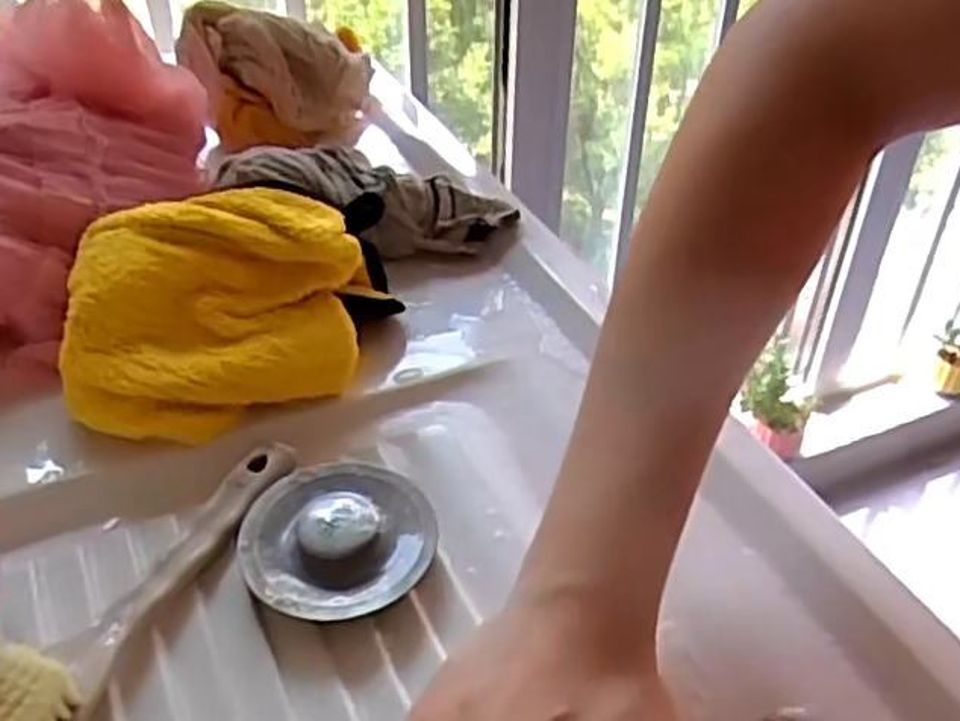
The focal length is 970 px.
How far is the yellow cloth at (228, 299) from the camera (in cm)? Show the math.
Edge pixels: (67, 309), (401, 309)
Real span ~ 16.4 cm
Apparent span = 401 - 67 = 334 px
Distance from the camera = focal length * real span / apparent span = 970 * 16.4 / 334 = 47.6 cm
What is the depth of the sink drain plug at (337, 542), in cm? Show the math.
Edge pixels: (237, 542), (438, 542)
Real span ~ 8.7 cm
Apparent span = 438 - 237 = 201 px
Distance from the camera = focal length * real span / apparent span = 970 * 8.7 / 201 = 42.0 cm
